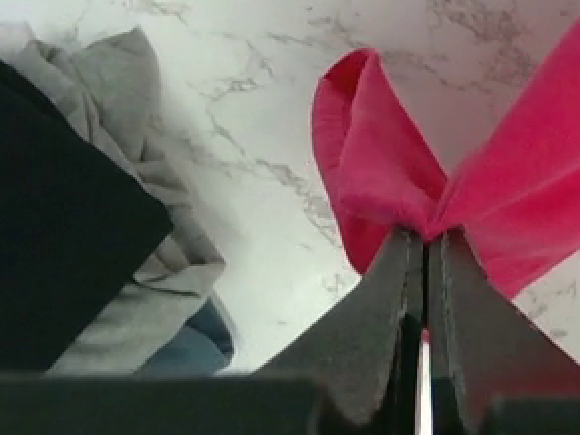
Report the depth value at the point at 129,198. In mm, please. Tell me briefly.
Around 415 millimeters.
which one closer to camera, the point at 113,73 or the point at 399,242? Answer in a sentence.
The point at 399,242 sits closer.
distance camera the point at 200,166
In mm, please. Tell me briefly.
523 millimeters.
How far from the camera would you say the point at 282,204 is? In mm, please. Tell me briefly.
About 514 millimeters from the camera.
